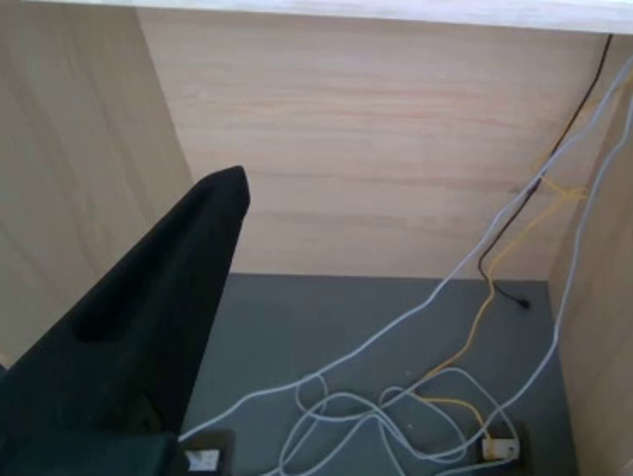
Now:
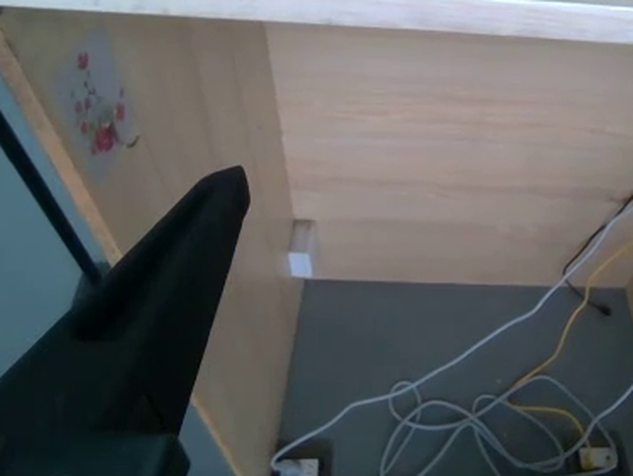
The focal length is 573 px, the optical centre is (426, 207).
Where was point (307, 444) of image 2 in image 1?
[203, 435]
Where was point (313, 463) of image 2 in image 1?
[214, 454]
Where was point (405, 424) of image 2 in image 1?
[308, 415]
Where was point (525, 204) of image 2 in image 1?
[428, 195]
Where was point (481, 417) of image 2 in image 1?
[386, 409]
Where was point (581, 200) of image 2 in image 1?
[484, 192]
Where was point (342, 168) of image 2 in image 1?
[240, 160]
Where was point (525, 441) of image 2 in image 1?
[428, 432]
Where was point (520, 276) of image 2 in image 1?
[438, 270]
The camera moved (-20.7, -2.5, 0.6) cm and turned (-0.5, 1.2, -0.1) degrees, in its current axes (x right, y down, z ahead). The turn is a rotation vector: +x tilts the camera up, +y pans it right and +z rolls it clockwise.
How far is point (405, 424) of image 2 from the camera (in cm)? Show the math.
Same point in image 1: (308, 415)
Lens distortion: small
With the camera's turn undone = (308, 415) rotated by (0.5, -1.2, 0.1) degrees = (295, 410)
Disparity in x = 295 − 405 = -110 px
Pixels from centre = 295 − 426 = -131 px
Depth = (focal length × move right − pixels from centre × move ahead) / disparity = (573 × (-20.7) − (-131) × 0.6) / (-110) = (-11861.1 − (-78.6)) / (-110) = -11782.5 / (-110) = 107.1 cm
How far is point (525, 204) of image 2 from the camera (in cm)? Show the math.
Same point in image 1: (428, 195)
Lens distortion: small
With the camera's turn undone = (428, 195) rotated by (0.5, -1.2, 0.1) degrees = (416, 190)
Disparity in x = 416 − 525 = -109 px
Pixels from centre = 416 − 426 = -10 px
Depth = (focal length × move right − pixels from centre × move ahead) / disparity = (573 × (-20.7) − (-10) × 0.6) / (-109) = (-11861.1 − (-6)) / (-109) = -11855.1 / (-109) = 108.8 cm
